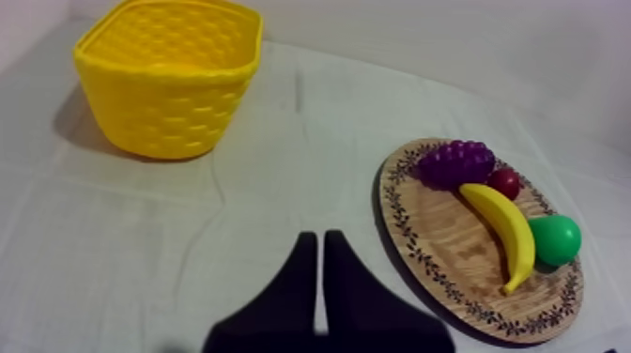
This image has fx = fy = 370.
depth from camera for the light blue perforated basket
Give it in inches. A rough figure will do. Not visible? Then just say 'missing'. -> missing
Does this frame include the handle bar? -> no
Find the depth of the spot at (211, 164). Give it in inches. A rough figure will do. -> 15 inches
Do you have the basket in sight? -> yes
